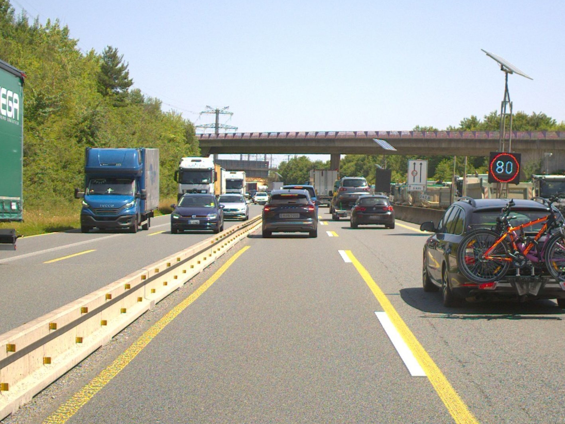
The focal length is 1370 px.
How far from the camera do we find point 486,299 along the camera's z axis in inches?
649

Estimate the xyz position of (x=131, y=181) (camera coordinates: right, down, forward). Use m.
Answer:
(-5.79, -1.15, 52.39)

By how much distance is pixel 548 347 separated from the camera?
45.0 ft

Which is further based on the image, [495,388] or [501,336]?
[501,336]

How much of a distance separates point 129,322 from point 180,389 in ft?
13.4

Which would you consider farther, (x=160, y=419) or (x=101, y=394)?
(x=101, y=394)

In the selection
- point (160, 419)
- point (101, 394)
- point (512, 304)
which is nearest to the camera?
point (160, 419)

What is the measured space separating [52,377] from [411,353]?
393 cm

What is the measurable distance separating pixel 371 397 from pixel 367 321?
574cm

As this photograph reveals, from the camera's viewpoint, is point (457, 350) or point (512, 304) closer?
point (457, 350)

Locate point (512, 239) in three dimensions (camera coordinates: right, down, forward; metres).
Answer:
(2.71, 0.32, 16.08)

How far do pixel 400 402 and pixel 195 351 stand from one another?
353 centimetres

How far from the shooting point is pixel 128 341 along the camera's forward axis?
13.7m

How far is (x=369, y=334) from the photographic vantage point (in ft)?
47.8

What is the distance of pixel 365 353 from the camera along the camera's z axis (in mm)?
12898

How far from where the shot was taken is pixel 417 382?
434 inches

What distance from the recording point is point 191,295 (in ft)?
64.3

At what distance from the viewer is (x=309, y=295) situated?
19.8 metres

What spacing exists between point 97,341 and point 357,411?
3414mm

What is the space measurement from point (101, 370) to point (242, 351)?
1899 millimetres

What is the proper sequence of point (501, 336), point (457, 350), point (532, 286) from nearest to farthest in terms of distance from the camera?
1. point (457, 350)
2. point (501, 336)
3. point (532, 286)

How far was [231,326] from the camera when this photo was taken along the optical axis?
603 inches

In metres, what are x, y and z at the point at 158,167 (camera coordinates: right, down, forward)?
(-4.74, -1.69, 52.51)
